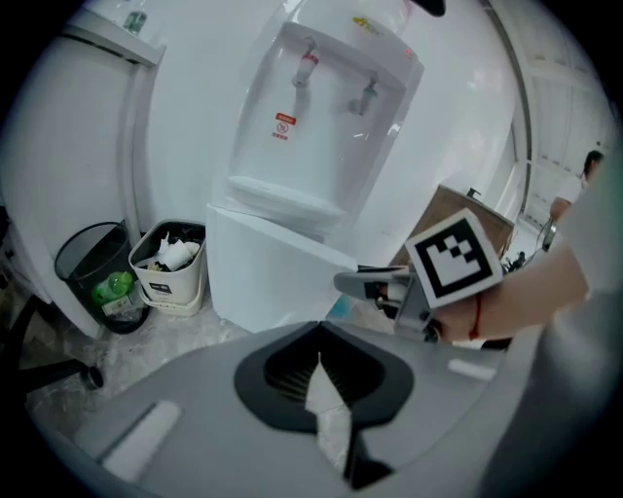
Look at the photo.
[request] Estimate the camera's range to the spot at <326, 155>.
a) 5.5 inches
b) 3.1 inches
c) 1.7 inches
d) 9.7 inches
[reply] d
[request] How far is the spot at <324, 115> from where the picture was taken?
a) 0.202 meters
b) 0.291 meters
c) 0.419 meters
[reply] a
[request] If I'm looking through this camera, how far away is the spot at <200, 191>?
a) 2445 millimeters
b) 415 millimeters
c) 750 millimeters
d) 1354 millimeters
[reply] b
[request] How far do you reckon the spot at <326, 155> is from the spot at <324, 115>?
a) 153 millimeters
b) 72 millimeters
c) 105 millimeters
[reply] b
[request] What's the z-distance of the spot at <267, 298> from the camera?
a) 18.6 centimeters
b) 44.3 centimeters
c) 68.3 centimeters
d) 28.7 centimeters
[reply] d
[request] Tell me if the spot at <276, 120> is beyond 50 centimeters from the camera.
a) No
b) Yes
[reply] a
